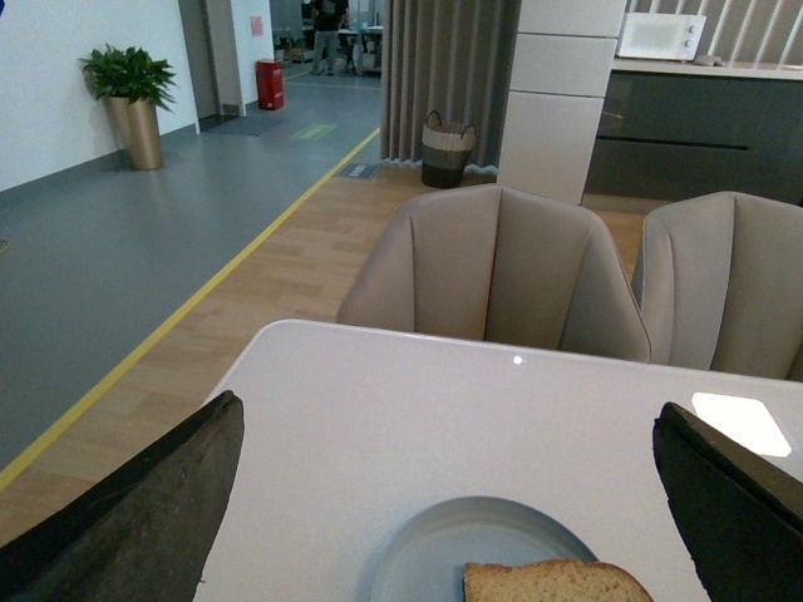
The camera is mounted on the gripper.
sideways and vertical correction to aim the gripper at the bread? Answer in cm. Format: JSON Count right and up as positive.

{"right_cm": 10.0, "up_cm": -28.3}

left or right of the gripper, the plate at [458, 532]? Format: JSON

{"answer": "right"}

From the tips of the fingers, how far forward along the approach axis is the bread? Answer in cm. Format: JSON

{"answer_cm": 13.6}

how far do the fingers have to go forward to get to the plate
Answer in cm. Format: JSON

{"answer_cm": 21.4}

